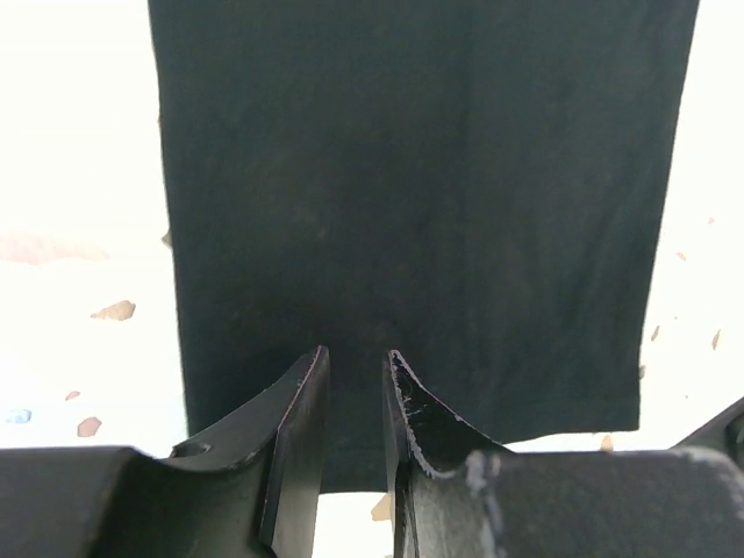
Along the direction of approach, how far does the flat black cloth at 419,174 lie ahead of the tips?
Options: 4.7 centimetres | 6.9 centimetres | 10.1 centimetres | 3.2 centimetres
6.9 centimetres
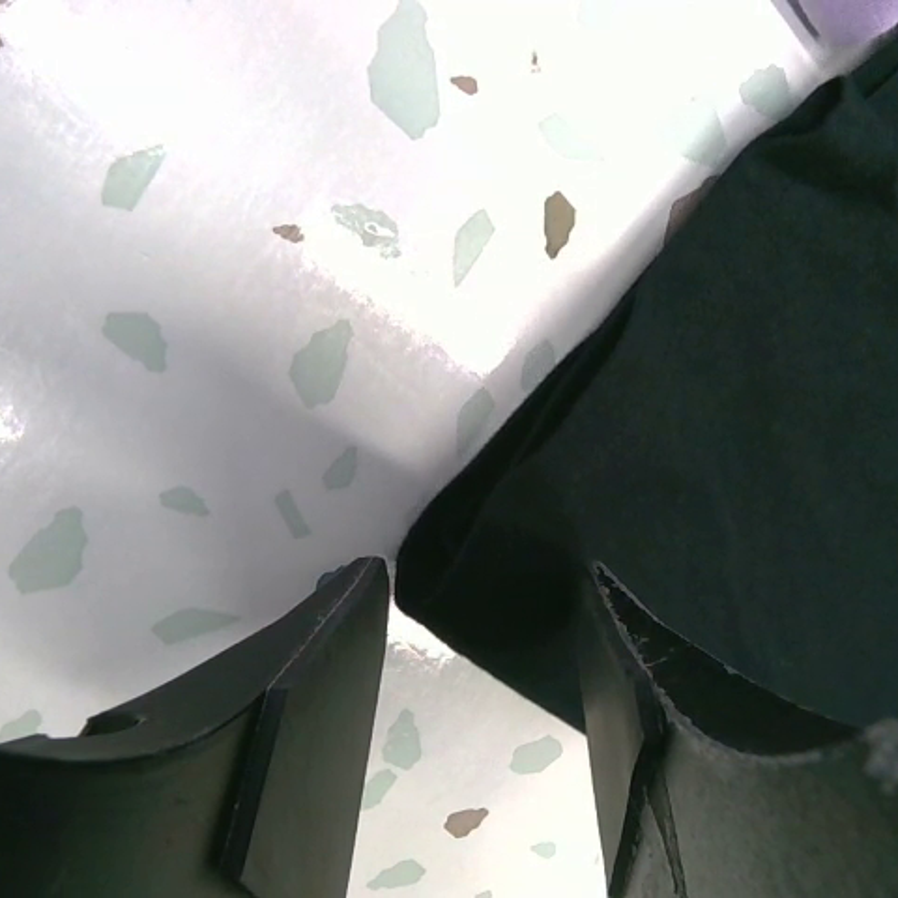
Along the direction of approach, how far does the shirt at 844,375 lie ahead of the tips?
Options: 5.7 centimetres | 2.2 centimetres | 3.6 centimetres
5.7 centimetres
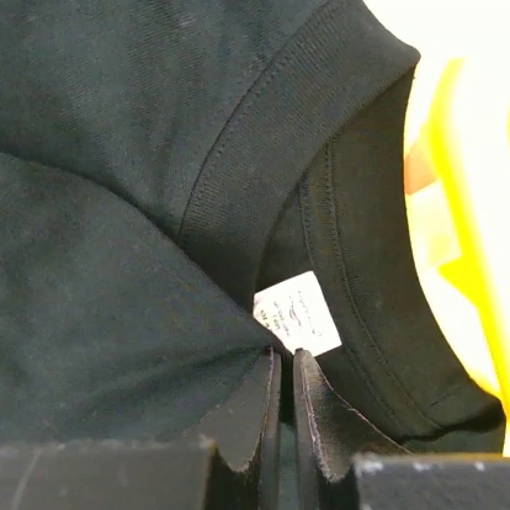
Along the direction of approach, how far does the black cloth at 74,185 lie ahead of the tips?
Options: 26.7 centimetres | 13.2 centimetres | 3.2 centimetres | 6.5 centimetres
3.2 centimetres
